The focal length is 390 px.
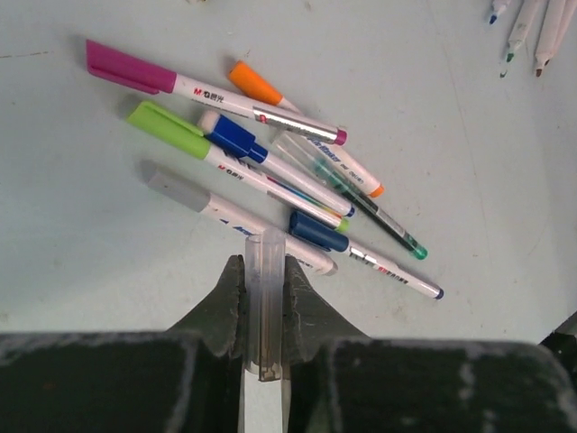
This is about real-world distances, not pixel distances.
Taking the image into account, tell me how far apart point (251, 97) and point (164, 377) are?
0.656ft

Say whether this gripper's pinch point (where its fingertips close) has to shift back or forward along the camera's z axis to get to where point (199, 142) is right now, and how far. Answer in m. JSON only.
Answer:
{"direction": "forward", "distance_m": 0.046}

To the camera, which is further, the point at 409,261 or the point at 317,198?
the point at 409,261

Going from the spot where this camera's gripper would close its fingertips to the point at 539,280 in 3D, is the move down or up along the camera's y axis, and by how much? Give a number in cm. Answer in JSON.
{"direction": "down", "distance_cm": 4.3}

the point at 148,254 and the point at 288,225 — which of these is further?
the point at 288,225

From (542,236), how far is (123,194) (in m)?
0.38

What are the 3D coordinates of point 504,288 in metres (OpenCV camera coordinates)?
(0.189, 0.063, 0.345)

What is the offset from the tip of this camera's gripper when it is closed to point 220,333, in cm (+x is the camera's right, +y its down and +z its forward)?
(-0.5, 0.5, -7.2)

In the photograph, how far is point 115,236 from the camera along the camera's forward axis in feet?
0.60

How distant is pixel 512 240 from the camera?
351mm

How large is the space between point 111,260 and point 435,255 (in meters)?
0.23

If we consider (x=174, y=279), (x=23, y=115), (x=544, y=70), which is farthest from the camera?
(x=544, y=70)

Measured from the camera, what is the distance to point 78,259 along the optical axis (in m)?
0.18

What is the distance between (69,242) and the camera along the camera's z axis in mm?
174

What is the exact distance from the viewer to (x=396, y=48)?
0.28 metres

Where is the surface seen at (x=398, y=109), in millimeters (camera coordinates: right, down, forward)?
(78, -76, 279)

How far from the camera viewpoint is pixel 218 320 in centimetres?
8.4

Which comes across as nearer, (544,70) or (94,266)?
(94,266)

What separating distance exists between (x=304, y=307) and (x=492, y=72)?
1.079ft

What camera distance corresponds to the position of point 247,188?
0.717 feet

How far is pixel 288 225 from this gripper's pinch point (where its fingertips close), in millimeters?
82

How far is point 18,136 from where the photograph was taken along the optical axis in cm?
16.3

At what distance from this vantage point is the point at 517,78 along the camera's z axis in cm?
35.4

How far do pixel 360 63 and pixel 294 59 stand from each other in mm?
52

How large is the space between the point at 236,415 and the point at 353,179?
199 millimetres

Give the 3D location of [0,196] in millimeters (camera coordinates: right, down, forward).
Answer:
(-124, -9, 160)

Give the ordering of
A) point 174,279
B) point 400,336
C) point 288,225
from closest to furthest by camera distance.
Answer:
1. point 174,279
2. point 288,225
3. point 400,336
